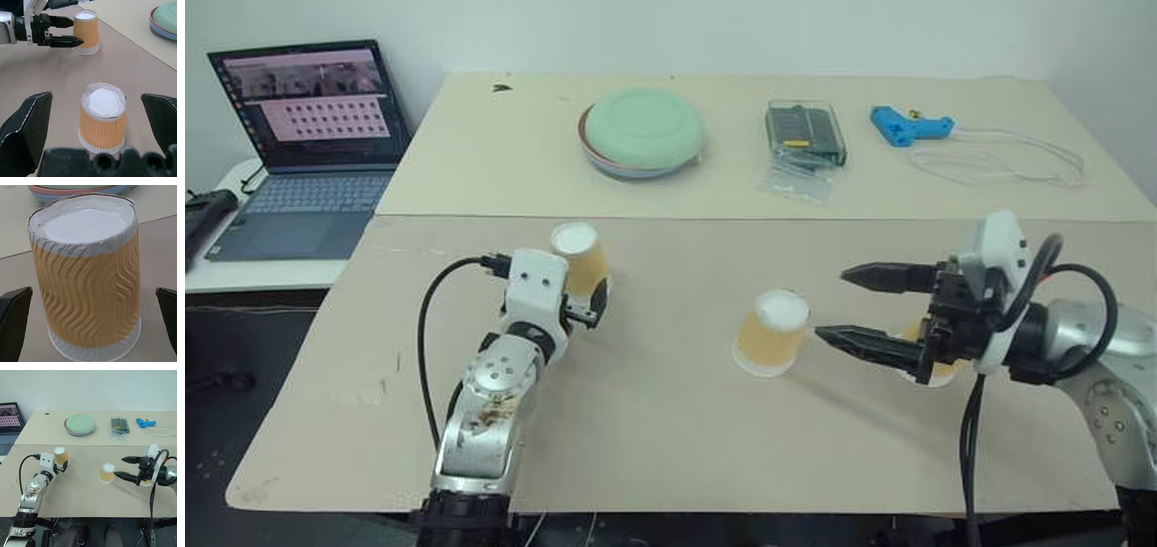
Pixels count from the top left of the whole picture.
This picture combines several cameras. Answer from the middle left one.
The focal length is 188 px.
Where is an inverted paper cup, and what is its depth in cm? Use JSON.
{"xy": [85, 279], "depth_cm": 9.0}
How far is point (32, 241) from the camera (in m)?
0.10
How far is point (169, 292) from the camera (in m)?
0.09
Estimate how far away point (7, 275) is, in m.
0.20
